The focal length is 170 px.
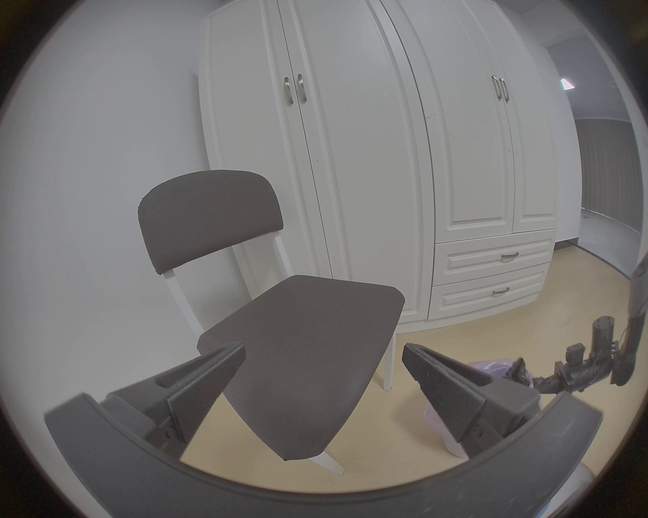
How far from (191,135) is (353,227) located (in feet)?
3.18

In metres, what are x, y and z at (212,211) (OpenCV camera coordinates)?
(-0.272, -0.118, 0.377)

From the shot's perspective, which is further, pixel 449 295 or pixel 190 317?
pixel 449 295

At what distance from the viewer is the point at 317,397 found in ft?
0.63

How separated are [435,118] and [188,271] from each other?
112.5 centimetres

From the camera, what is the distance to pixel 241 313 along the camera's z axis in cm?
41.0

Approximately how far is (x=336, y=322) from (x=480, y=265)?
685 mm

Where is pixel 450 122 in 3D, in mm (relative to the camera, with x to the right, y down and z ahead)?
(424, -462, 409)

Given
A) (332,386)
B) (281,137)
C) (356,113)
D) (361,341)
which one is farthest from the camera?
(281,137)

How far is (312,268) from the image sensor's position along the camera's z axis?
2.230 ft

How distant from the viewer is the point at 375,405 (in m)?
0.48

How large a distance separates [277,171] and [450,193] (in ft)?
1.99

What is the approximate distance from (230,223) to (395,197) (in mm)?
508

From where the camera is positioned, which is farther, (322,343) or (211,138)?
(211,138)

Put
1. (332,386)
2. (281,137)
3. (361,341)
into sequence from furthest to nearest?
(281,137) → (361,341) → (332,386)

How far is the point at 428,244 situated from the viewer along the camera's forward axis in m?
0.58

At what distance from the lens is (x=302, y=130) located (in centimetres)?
49.0

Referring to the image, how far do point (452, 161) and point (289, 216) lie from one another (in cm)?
60.7

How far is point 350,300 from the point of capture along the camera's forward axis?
388 mm

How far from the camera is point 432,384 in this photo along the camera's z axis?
6.0 centimetres

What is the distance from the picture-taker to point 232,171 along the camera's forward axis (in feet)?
1.38

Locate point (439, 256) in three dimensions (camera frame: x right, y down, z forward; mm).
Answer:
(440, -12, 593)

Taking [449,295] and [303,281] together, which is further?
[449,295]
